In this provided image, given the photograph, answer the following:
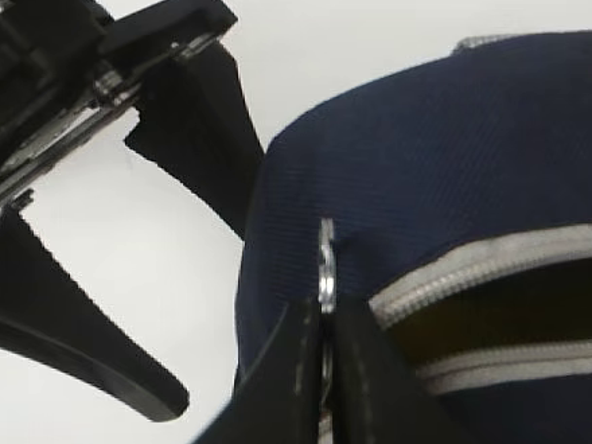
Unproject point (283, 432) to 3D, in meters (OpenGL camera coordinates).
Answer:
(-0.001, -0.024, -0.077)

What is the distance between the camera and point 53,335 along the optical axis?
18.4 cm

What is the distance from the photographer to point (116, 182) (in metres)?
0.487

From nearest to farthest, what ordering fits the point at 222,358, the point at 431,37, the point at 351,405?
1. the point at 351,405
2. the point at 222,358
3. the point at 431,37

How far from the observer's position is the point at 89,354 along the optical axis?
18.9 cm

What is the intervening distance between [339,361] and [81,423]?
12.89 inches

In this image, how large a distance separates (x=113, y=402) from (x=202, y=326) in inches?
2.53

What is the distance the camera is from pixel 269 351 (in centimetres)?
9.6

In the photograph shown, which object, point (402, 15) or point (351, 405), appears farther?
point (402, 15)

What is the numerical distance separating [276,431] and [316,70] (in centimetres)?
47.4

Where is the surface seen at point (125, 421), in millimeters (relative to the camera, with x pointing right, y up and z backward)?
(-94, -111, -378)

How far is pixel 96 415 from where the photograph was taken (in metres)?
0.384

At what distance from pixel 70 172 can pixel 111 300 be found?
0.122 meters

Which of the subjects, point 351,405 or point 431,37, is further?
point 431,37

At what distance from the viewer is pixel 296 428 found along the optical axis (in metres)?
0.078

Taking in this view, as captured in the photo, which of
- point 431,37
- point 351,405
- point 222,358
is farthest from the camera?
point 431,37

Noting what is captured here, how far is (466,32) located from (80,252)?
34.0 centimetres

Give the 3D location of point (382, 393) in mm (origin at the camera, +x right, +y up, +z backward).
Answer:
(11, -22, -85)

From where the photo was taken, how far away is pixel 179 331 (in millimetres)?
407

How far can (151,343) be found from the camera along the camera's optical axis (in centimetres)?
40.5

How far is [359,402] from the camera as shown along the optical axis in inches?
3.27

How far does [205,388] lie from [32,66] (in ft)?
0.813
